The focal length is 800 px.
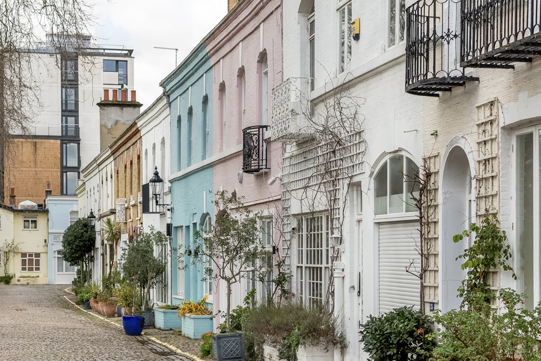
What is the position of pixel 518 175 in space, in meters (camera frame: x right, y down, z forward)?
(2.44, -0.05, 7.85)

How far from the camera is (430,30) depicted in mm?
9301

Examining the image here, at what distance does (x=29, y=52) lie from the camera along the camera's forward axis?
40.0 ft

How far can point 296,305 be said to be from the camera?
12467 mm

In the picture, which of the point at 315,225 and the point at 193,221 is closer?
the point at 315,225

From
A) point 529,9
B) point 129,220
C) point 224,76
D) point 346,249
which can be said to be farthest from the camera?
point 129,220

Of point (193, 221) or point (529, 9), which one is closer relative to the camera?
point (529, 9)

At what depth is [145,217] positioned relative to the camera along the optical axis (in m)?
27.8

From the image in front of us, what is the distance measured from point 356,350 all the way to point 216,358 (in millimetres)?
3126

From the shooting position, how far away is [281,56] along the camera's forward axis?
14.6m

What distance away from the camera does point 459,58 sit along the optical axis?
8.56 metres

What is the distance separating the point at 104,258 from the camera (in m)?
39.0

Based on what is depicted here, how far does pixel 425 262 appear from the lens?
9.41 metres

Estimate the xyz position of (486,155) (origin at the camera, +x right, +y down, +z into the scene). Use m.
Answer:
(2.22, -0.26, 8.21)

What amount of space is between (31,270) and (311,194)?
168ft

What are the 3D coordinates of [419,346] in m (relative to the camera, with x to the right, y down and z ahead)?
(1.71, 1.89, 9.13)

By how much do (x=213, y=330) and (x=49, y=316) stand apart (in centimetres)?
1043

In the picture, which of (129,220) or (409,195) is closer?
(409,195)

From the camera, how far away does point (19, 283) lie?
5924 cm

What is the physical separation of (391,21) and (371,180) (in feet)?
7.12

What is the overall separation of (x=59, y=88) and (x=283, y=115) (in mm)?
65276

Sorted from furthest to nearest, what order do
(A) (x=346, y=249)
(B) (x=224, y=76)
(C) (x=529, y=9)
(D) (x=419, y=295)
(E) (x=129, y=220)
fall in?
(E) (x=129, y=220) > (B) (x=224, y=76) > (A) (x=346, y=249) > (D) (x=419, y=295) > (C) (x=529, y=9)

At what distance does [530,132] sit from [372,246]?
376 cm
